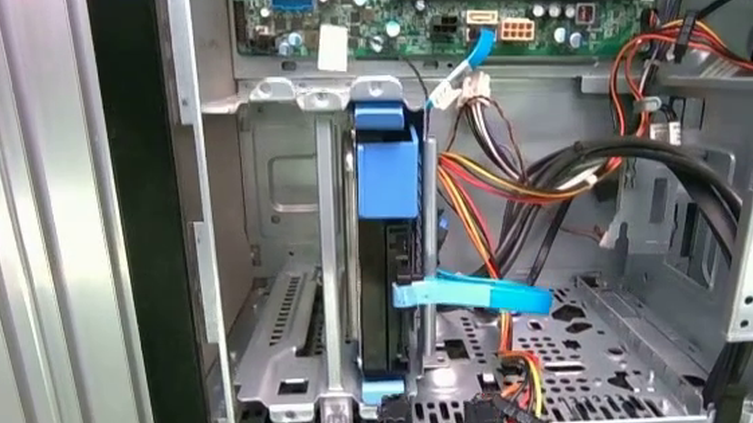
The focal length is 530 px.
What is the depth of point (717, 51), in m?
0.278
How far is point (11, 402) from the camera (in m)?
0.373
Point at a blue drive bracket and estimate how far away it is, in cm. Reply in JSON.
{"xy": [454, 289], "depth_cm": 19.0}
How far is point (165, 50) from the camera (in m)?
0.156
